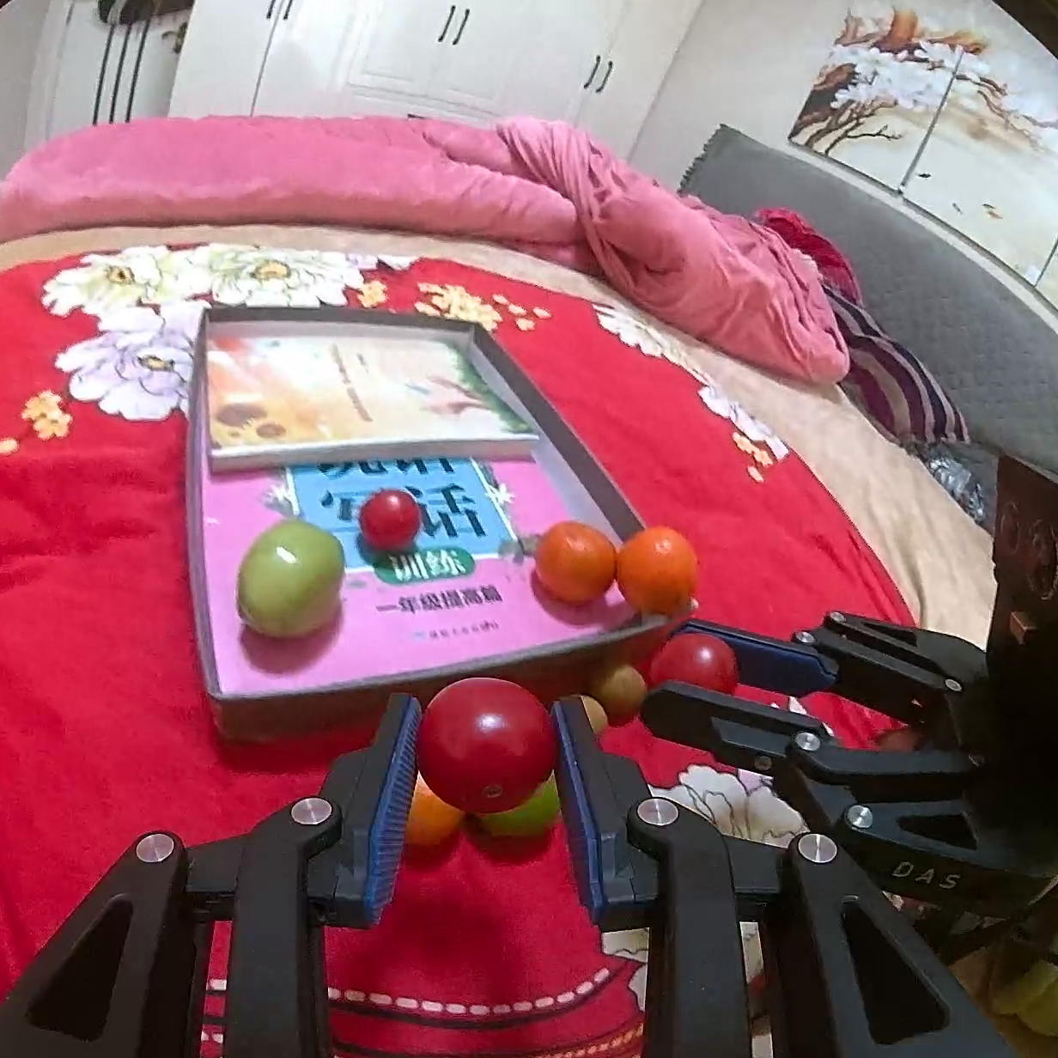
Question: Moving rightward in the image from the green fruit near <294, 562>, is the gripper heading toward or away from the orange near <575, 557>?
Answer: toward

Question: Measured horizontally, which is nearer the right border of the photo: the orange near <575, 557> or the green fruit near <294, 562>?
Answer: the orange

